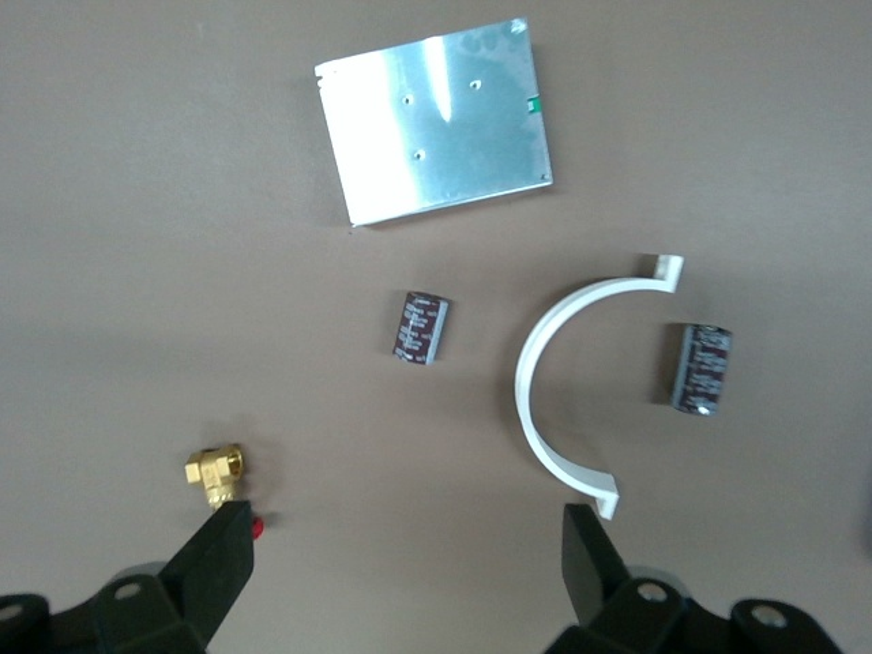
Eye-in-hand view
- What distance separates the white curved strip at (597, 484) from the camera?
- 39.7 cm
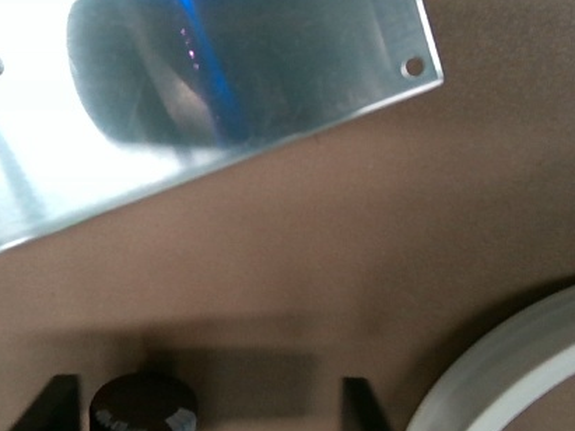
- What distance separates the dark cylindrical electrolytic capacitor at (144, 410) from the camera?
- 14.7 cm
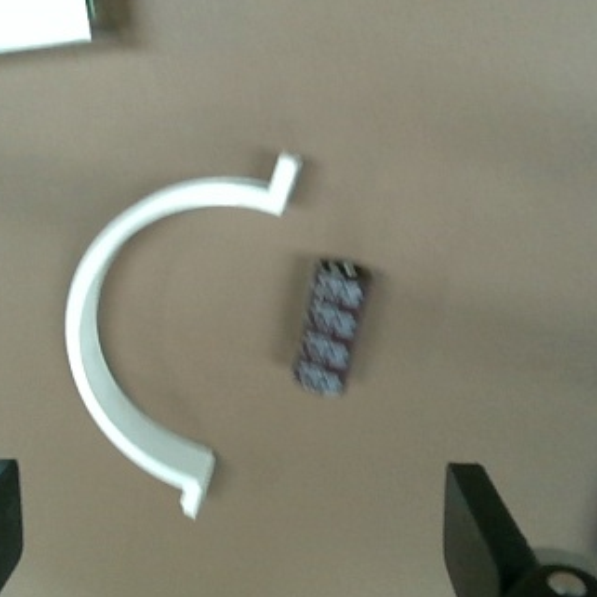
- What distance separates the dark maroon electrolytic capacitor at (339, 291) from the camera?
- 33.8 cm
